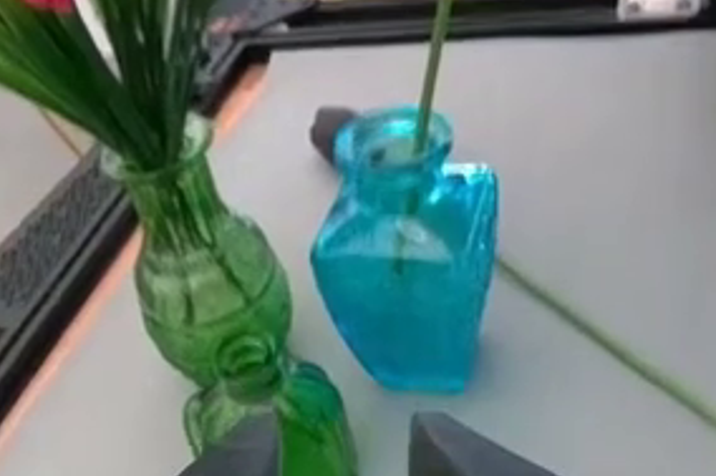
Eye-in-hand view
### Between the green stem at (523, 280) and the blue vase at (404, 248), which is at greater depth?
My answer is the green stem.

### The blue vase at (404, 248) less wide than 10 cm? (Y/N)
Y

